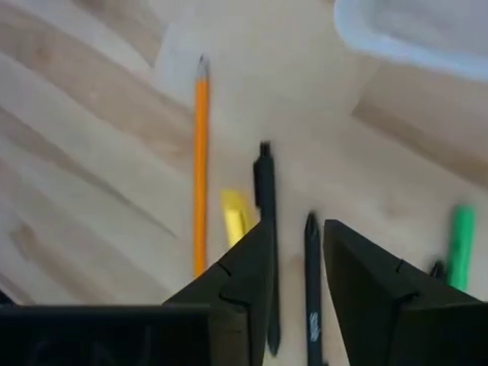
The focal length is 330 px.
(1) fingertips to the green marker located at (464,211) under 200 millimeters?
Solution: Yes
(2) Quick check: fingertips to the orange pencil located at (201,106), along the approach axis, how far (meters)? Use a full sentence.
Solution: Depth-wise, along the approach, the orange pencil located at (201,106) lies in front of the fingers by 0.115 meters.
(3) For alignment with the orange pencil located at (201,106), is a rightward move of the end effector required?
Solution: No
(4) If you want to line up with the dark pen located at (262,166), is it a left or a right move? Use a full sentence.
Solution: The dark pen located at (262,166) is positioned to the gripper's left.
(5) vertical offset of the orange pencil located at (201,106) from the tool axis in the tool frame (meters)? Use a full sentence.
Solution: The TCP, moving up or down in the tool frame to center on the orange pencil located at (201,106), needs to go 0.027 meters up.
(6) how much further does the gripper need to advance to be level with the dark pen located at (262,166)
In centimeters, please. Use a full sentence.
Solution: Looking down the gripper's axis, the fingertips are behind the dark pen located at (262,166) by 9.2 centimeters.
